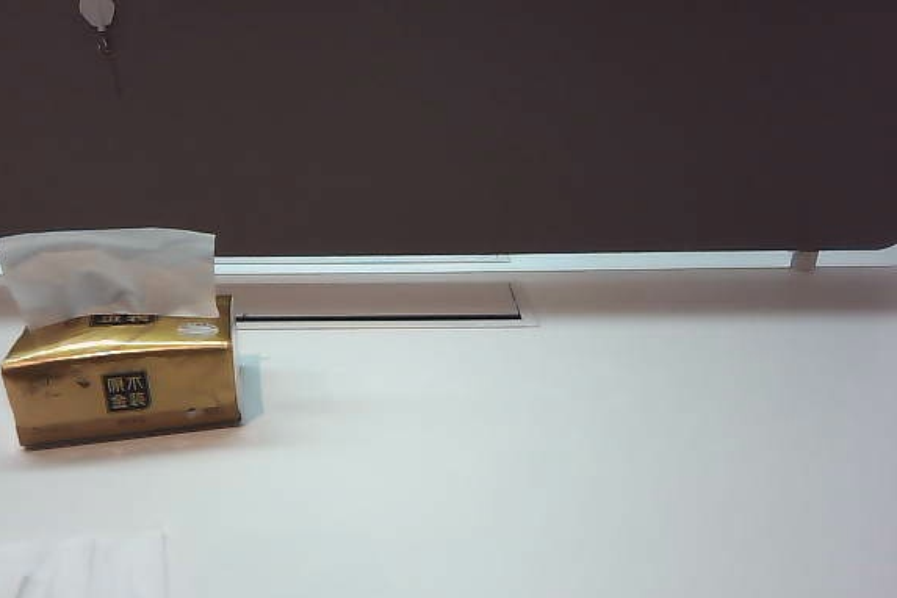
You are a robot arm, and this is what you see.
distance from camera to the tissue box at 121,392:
0.444 m
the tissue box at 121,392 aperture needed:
0.078 m
